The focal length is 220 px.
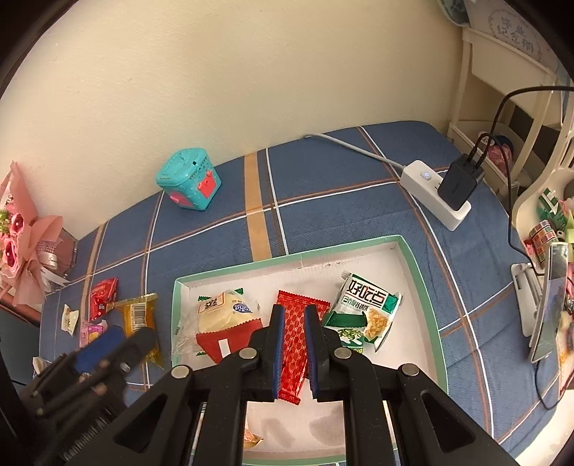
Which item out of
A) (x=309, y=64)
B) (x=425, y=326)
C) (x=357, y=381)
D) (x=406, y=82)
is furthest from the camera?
(x=406, y=82)

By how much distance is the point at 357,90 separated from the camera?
12.44 inches

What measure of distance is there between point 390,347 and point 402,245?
0.116 meters

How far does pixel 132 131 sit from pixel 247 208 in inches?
10.87

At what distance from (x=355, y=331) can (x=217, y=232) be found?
23.7cm

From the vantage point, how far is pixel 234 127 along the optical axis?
34.4 centimetres

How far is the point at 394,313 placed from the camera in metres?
0.195

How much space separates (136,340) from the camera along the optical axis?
4.27 inches

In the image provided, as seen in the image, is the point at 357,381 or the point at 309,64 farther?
the point at 309,64

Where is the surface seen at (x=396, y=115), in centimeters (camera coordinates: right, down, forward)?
(22.7, -29.6, 36.7)

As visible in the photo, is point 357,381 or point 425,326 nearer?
point 357,381

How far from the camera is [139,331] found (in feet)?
0.380

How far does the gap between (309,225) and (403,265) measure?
0.429 ft

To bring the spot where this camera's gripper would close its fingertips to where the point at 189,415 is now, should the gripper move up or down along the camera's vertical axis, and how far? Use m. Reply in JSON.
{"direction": "down", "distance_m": 0.019}

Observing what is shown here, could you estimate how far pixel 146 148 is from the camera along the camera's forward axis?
1.049 ft

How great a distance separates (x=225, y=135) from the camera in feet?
1.163

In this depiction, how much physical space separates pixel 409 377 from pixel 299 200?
0.280 m

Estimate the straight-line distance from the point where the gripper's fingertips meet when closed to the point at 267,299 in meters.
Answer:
0.132

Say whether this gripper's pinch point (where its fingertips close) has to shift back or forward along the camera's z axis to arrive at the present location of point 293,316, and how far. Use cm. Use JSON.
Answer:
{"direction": "forward", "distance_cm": 10.3}

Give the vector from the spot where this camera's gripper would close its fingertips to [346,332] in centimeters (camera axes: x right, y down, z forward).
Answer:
(4.8, 3.3, 5.1)

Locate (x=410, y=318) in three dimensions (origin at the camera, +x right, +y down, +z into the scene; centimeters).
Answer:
(13.4, 7.4, 21.4)

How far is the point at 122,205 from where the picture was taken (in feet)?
1.325

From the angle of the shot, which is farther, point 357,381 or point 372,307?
point 372,307

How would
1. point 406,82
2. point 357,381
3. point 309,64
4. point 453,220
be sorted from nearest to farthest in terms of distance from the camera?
point 357,381 → point 453,220 → point 309,64 → point 406,82

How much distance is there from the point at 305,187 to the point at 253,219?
3.61 inches

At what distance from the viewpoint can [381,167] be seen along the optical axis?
32.2cm

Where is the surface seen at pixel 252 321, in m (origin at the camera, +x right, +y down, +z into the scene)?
(-0.032, 0.057, 0.174)
